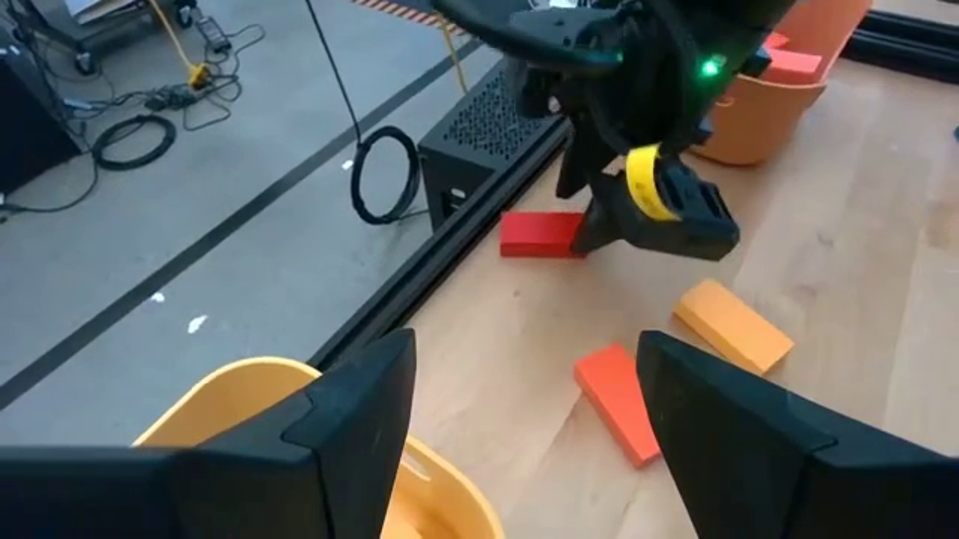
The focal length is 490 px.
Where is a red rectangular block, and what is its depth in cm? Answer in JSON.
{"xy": [537, 234], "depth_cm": 32.5}
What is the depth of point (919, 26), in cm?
46.5
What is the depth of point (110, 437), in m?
1.122
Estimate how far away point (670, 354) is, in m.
0.091
